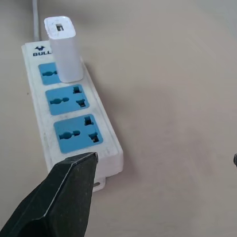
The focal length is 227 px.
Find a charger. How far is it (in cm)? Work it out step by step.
Location: (63, 48)
Edges: (52, 52), (76, 45)
Size in pixels = sqrt((76 - 52)**2 + (52 - 45)**2) = 25 px
Actual size ~ 2.3 cm
Depth = focal length * actual size / size in pixels = 227 * 2.3 / 25 = 20.9 cm
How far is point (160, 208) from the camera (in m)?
0.19
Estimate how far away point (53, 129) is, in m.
0.19
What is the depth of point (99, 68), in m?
0.29
